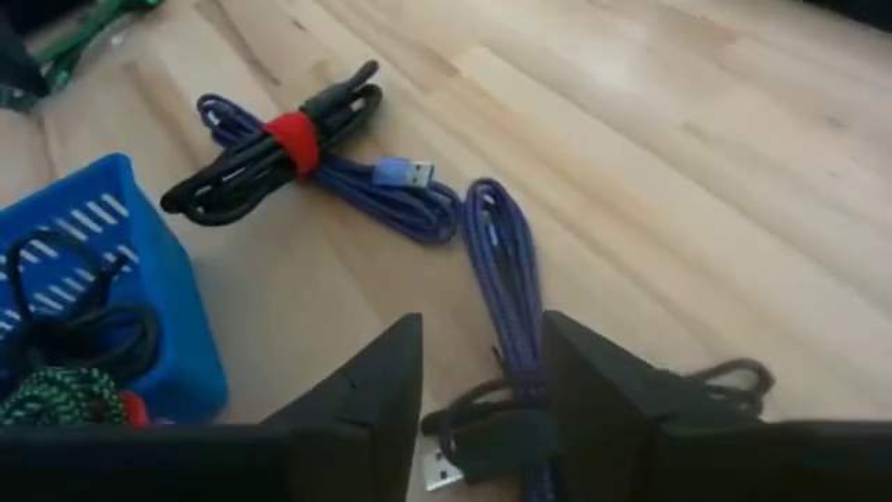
find the forward offset of the blue USB plug at (x=407, y=173) from the fingertips along the approach axis
(Unit: m)
0.111
Shift the hand to face the blue USB plug at (x=407, y=173): how much over and up or down? (Unit: m)
0.027 left / 0.017 up
What lateral offset separates the red strap at (x=286, y=140) from the gripper's fingertips? (Unit: m)
0.082 left
Vertical misalignment, gripper frame, to the red strap at (x=286, y=140): how much and which way? (Unit: m)
0.032 up
Along the approach vector, what's the offset from the TCP to the red strap at (x=286, y=140)? (Unit: m)
0.113
